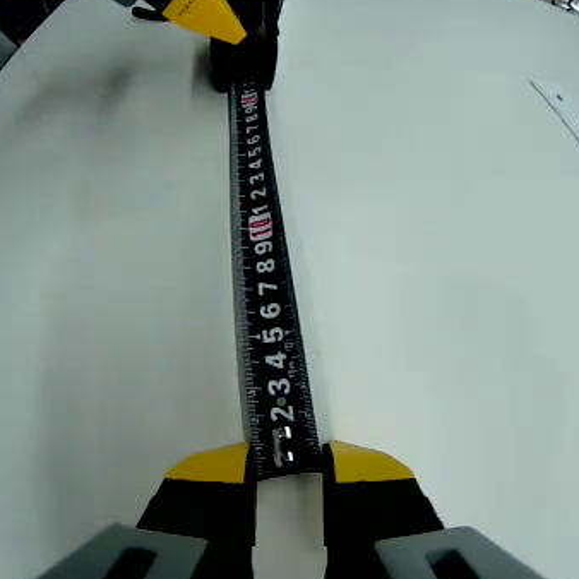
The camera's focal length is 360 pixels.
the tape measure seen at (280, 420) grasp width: 24 millimetres
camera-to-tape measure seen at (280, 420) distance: 120 millimetres
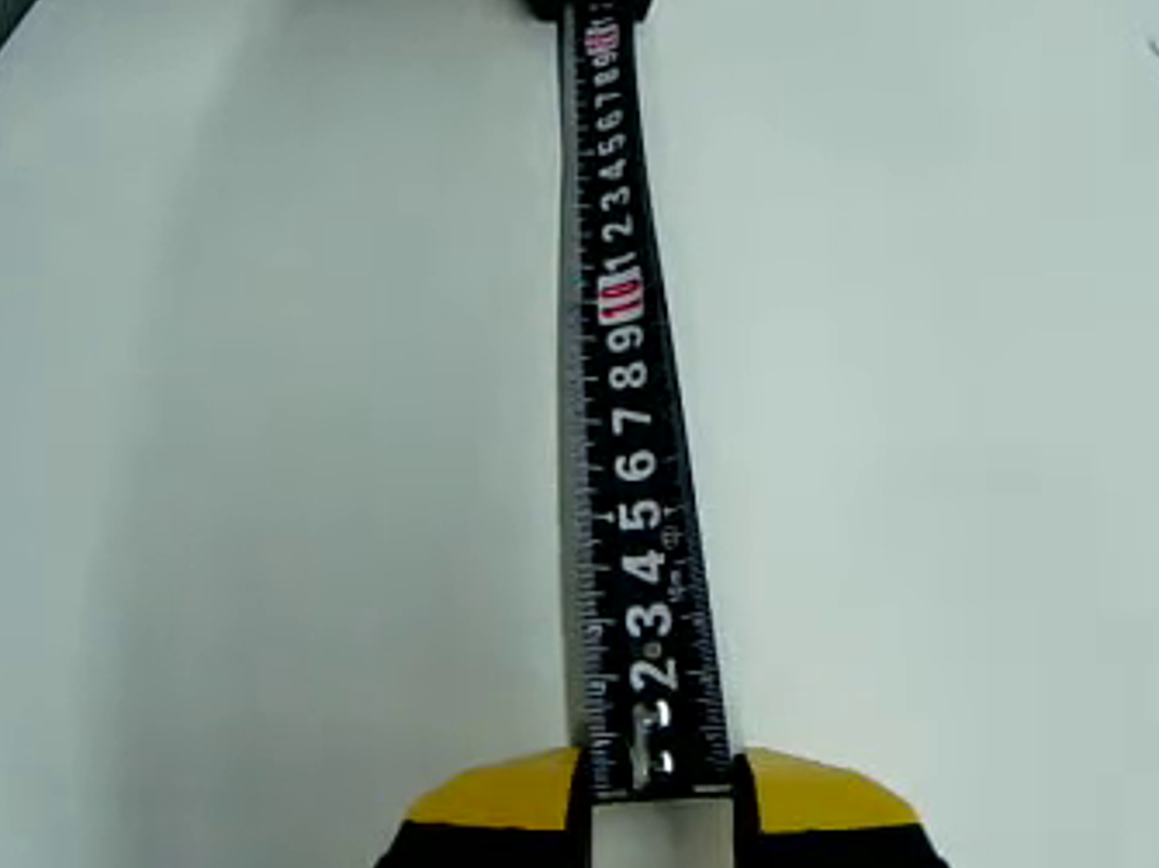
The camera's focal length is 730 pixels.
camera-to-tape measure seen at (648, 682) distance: 122 millimetres
